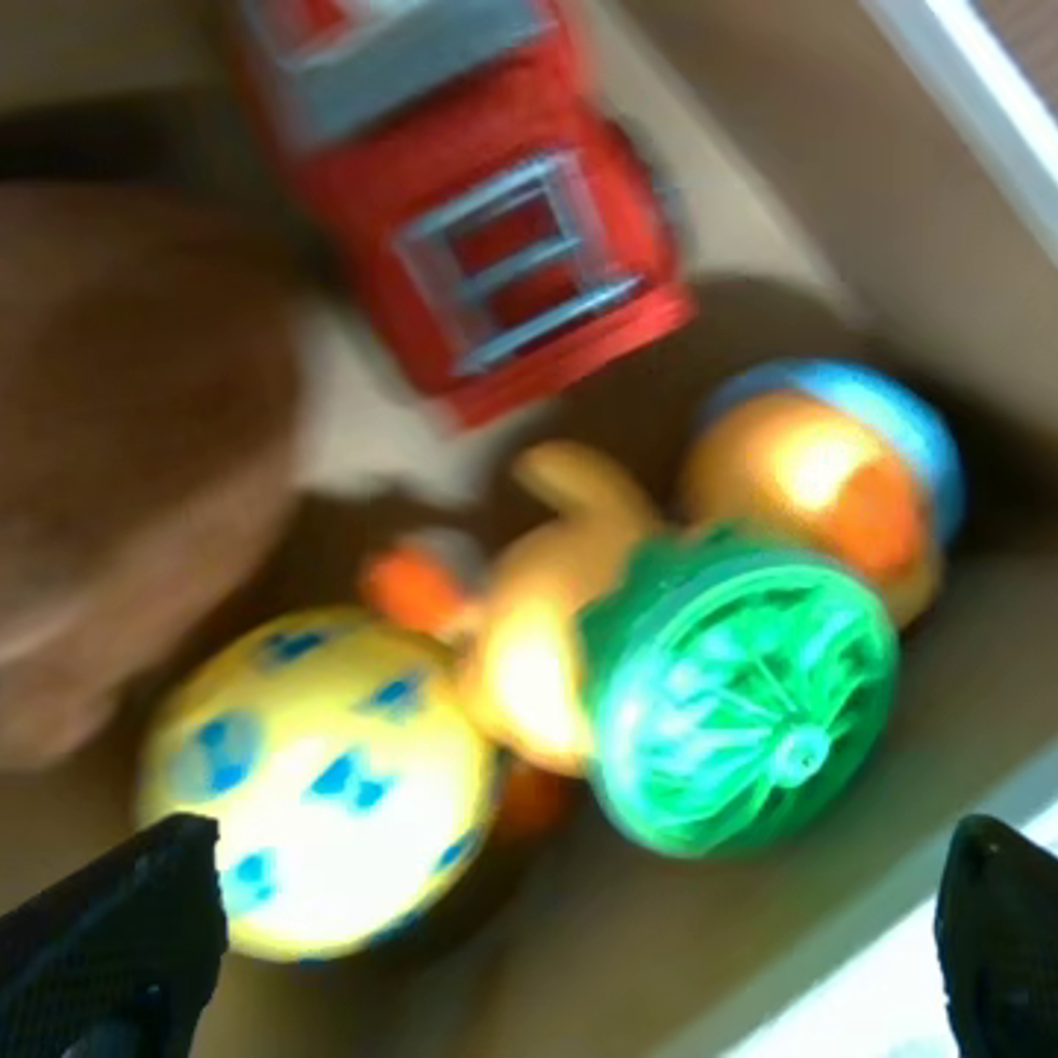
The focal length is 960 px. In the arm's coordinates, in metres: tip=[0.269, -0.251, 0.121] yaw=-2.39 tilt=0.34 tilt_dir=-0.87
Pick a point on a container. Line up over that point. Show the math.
Container: at (915, 245)
Where the gripper would land: (552, 666)
Error right in the picture ≈ 0.060 m
Error up in the picture ≈ 0.075 m
Picture right, in the arm's axes = (cos(yaw), sin(yaw)) = (cos(-2.39), sin(-2.39)) = (-0.731, -0.683)
Picture up, in the arm's axes = (-sin(yaw), cos(yaw)) = (0.683, -0.731)
Move = error right × picture right + error up × picture up = 0.060 × (-0.731, -0.683) + 0.075 × (0.683, -0.731) = (0.007, -0.096) m
New position = tip + move = (0.269, -0.251) + (0.007, -0.096) = (0.276, -0.347) m
Length of the move = √(0.007² + (-0.096)²) = 0.096 m
Already lined up (within 0.02 m)? 0.096 ≥ 0.02, so no
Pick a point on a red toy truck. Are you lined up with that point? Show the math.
Red toy truck: at (471, 177)
Where the gripper would land: (552, 666)
Error right in the picture ≈ -0.015 m
Error up in the picture ≈ 0.084 m
Picture right, in the arm's axes = (cos(yaw), sin(yaw)) = (cos(-2.39), sin(-2.39)) = (-0.731, -0.683)
Picture up, in the arm's axes = (-sin(yaw), cos(yaw)) = (0.683, -0.731)
Move = error right × picture right + error up × picture up = -0.015 × (-0.731, -0.683) + 0.084 × (0.683, -0.731) = (0.068, -0.051) m
New position = tip + move = (0.269, -0.251) + (0.068, -0.051) = (0.337, -0.302) m
Length of the move = √(0.068² + (-0.051)²) = 0.085 m
Lined up (within 0.02 m)? 0.085 ≥ 0.02, so no
